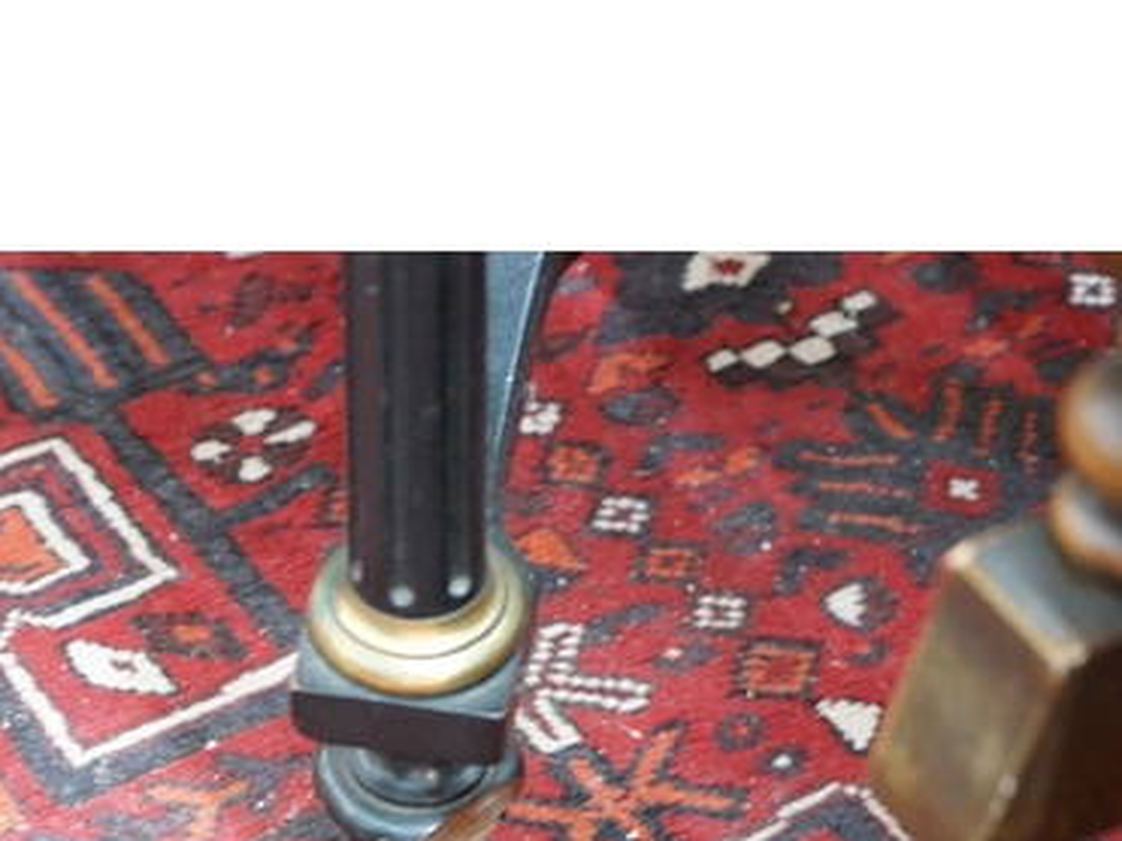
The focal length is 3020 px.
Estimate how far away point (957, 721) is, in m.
0.644
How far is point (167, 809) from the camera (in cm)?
119.0
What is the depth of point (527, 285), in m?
0.954
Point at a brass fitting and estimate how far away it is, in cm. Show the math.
Position in the image: (418, 639)
Opposite edges: (309, 633), (524, 630)
Span in the image = sqrt((524 - 309)**2 + (633 - 630)**2) = 215 px
Actual span ~ 6.5 cm
Distance from the camera = focal length * actual span / span in the image = 3020 * 6.5 / 215 = 91.3 cm
